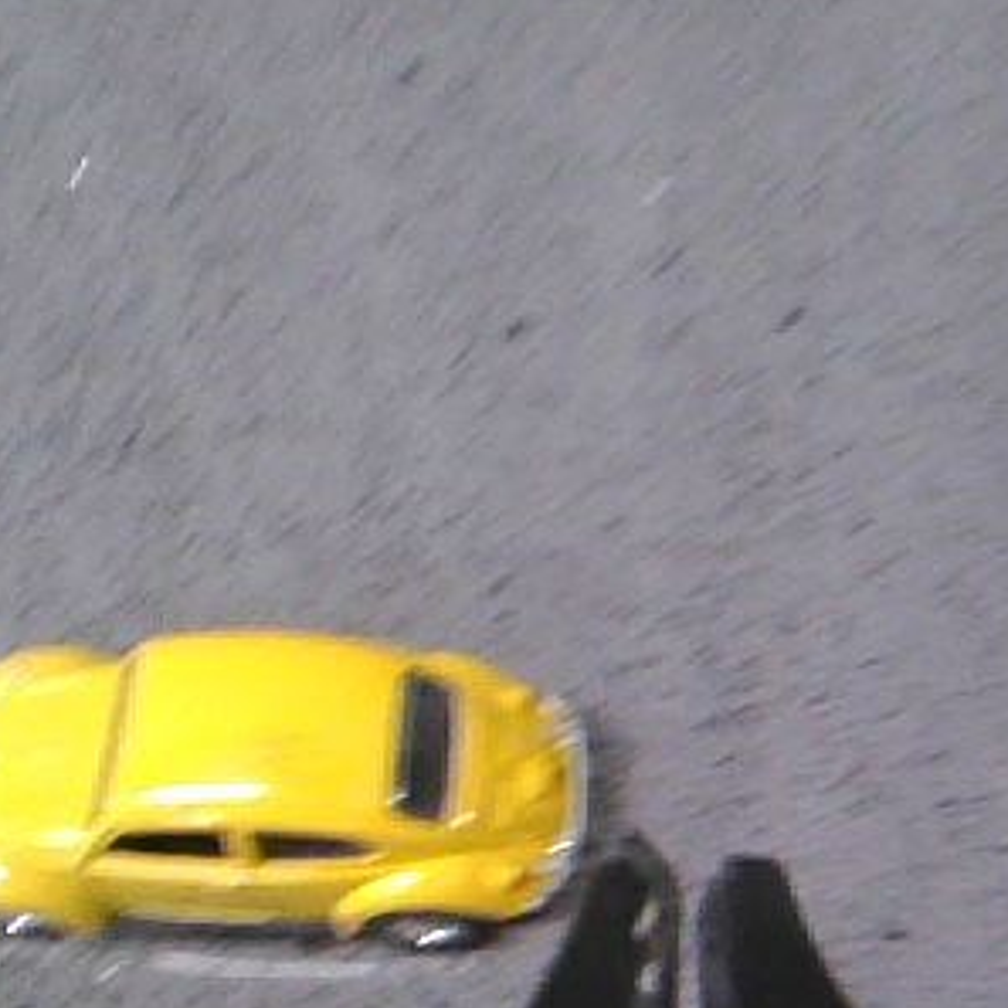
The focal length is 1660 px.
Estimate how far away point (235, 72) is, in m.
0.410
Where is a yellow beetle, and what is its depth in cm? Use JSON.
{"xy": [235, 772], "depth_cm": 25.8}
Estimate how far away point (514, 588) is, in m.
0.322
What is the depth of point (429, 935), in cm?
27.8
